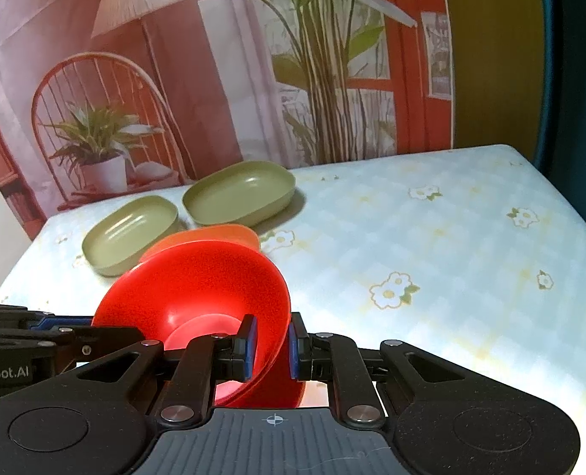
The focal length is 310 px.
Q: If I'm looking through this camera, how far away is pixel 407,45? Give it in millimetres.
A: Roughly 406 millimetres.
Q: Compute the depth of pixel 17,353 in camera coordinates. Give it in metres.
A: About 0.077 metres.
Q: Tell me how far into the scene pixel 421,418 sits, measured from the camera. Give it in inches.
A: The camera is 2.1 inches from pixel 421,418.
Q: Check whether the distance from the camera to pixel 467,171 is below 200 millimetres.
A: No.
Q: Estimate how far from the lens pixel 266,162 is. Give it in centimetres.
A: It's 46.4 centimetres away.
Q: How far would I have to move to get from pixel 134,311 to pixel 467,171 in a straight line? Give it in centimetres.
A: Around 44.9 centimetres, point to point.
